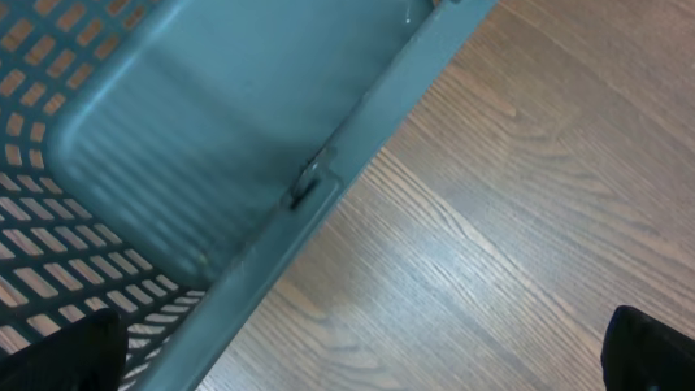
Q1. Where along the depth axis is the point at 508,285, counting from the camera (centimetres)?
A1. 41.4 cm.

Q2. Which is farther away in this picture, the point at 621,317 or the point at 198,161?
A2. The point at 198,161.

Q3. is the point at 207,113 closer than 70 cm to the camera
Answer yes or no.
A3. Yes.

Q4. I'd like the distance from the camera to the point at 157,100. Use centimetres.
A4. 40.5 cm.

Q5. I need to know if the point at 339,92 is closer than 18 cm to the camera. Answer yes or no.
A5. No.

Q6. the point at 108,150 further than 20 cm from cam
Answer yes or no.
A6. Yes.

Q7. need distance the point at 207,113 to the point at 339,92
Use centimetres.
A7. 12.9 cm.

